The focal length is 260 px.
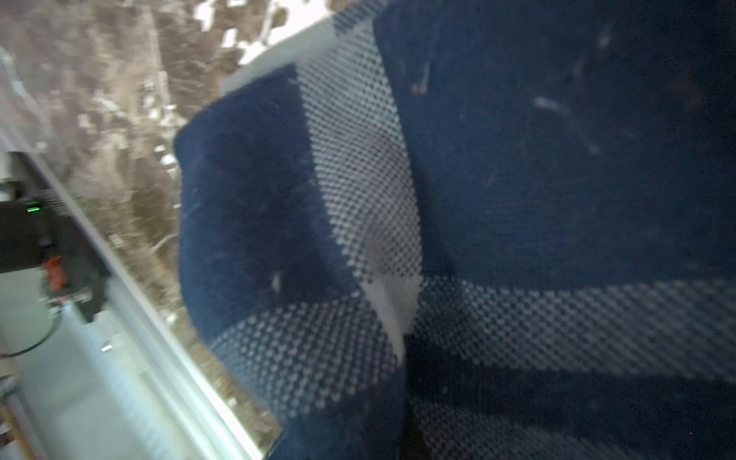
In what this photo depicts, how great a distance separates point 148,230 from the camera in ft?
0.67

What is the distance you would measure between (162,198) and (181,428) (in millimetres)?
182

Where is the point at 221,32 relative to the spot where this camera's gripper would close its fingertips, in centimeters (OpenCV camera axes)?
(-8.1, -15.4, 4.8)

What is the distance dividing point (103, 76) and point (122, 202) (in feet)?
0.30

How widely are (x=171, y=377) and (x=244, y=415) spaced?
0.284 feet

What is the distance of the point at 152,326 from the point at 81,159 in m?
0.16

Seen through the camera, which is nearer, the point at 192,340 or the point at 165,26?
the point at 165,26

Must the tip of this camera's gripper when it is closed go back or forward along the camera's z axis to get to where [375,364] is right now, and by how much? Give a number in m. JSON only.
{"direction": "back", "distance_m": 0.047}

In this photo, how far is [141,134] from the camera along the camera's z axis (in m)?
0.19

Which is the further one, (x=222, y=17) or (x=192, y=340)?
(x=192, y=340)

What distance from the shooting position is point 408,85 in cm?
6.0

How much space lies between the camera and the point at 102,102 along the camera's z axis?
0.21 m

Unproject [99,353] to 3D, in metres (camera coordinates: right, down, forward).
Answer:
(-0.278, 0.120, 0.269)

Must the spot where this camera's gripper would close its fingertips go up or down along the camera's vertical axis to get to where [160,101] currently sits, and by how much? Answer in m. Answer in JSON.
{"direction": "up", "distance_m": 0.133}

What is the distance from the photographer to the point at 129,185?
20.7 cm

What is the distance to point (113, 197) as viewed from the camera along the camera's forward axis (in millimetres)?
220

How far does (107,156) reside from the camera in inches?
8.49

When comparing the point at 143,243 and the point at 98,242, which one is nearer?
the point at 143,243

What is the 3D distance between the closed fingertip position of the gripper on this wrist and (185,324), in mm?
172

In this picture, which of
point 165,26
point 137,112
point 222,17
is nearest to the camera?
point 222,17

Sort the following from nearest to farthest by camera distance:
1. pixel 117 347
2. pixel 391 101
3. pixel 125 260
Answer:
pixel 391 101, pixel 125 260, pixel 117 347

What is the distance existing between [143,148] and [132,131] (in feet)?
0.06

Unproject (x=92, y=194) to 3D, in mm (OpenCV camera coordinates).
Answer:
(-251, -31, 237)

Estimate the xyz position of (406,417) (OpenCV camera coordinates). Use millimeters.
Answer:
(10, 42, 62)

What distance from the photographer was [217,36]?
0.475 feet

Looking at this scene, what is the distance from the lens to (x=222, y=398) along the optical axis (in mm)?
189

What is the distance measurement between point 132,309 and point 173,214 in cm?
11.3
